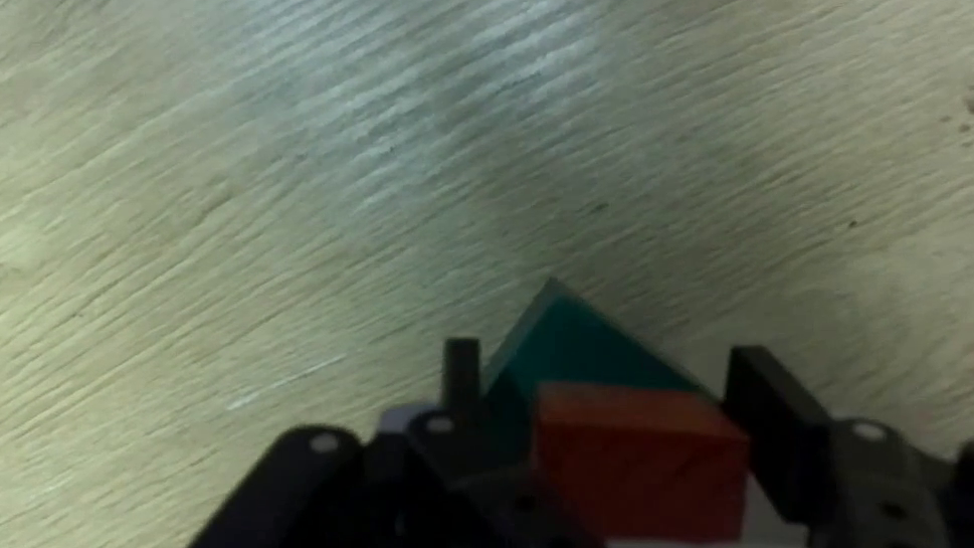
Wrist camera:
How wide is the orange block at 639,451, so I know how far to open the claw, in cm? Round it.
Roughly 4 cm.
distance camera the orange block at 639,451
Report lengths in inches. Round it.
6 in from the camera.
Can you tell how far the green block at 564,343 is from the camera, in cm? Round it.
17 cm, roughly.
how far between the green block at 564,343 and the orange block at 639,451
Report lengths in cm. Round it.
About 4 cm.
